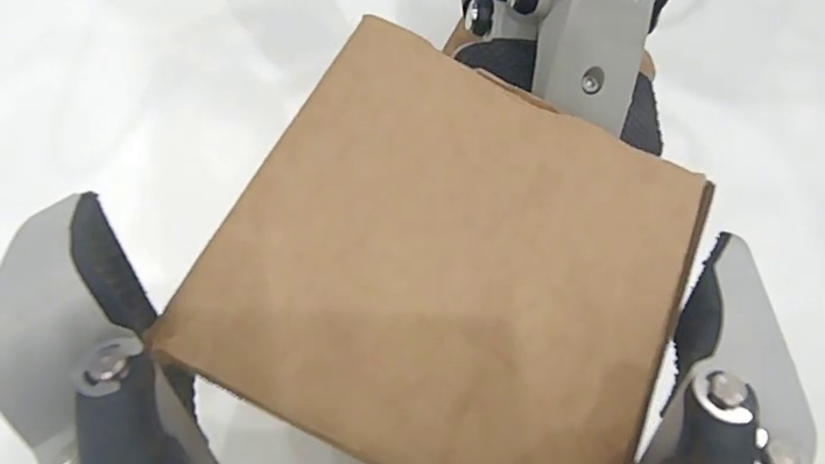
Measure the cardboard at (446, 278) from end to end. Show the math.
Real size ≈ 8.1 cm
Edges: (252, 183), (653, 380)
Apparent size = √((653 − 252)² + (380 − 183)²) = 447 px
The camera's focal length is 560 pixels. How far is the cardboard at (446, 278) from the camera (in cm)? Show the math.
Distance from the camera = focal length × real size ÷ apparent size = 560 × 8.1 ÷ 447 = 10.1 cm
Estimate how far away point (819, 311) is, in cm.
19.5
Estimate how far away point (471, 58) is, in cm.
14.5
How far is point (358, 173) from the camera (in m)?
0.106
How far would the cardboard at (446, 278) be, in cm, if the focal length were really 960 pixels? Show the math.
Distance from the camera = focal length × real size ÷ apparent size = 960 × 8.1 ÷ 447 = 17.4 cm
